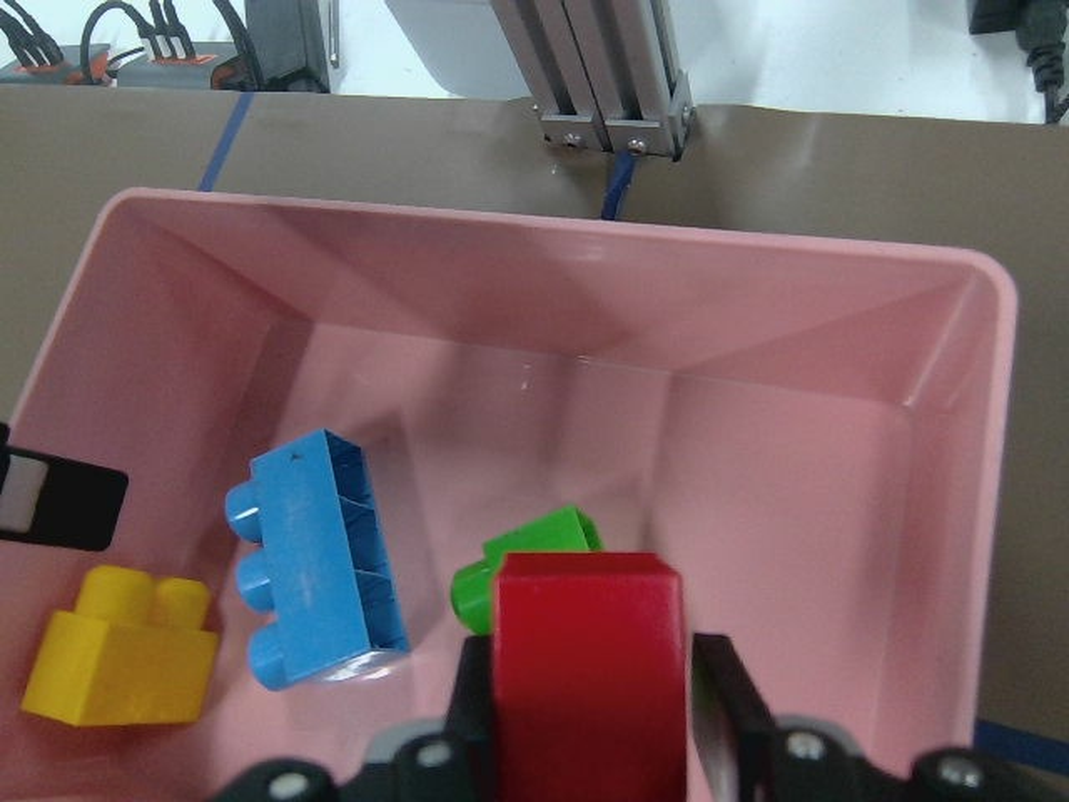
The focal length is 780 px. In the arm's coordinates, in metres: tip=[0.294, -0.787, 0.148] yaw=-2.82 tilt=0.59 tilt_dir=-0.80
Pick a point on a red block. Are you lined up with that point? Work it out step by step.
Red block: pixel (588, 639)
Where the gripper would land: (595, 680)
Offset right in the picture ~ 0.009 m
Offset up in the picture ~ 0.003 m
Picture right, in the arm's axes = (cos(yaw), sin(yaw)) = (cos(-2.82), sin(-2.82)) = (-0.949, -0.316)
Picture up, in the arm's axes = (-sin(yaw), cos(yaw)) = (0.316, -0.949)
Move = offset right * picture right + offset up * picture up = 0.009 * (-0.949, -0.316) + 0.003 * (0.316, -0.949) = (-0.008, -0.006) m
Target = tip + move = (0.294, -0.787) + (-0.008, -0.006) = (0.286, -0.793) m
Distance to move = sqrt((-0.008)**2 + (-0.006)**2) = 0.010 m
Lined up (within 0.02 m)? 0.010 < 0.02, so yes
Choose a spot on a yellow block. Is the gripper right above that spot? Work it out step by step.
Yellow block: pixel (127, 659)
Where the gripper would land: (595, 680)
Offset right in the picture ~ -0.206 m
Offset up in the picture ~ 0.021 m
Picture right, in the arm's axes = (cos(yaw), sin(yaw)) = (cos(-2.82), sin(-2.82)) = (-0.949, -0.316)
Picture up, in the arm's axes = (-sin(yaw), cos(yaw)) = (0.316, -0.949)
Move = offset right * picture right + offset up * picture up = -0.206 * (-0.949, -0.316) + 0.021 * (0.316, -0.949) = (0.202, 0.045) m
Target = tip + move = (0.294, -0.787) + (0.202, 0.045) = (0.496, -0.742) m
Distance to move = sqrt(0.202**2 + 0.045**2) = 0.207 m
Lined up (within 0.02 m)? 0.207 >= 0.02, so no
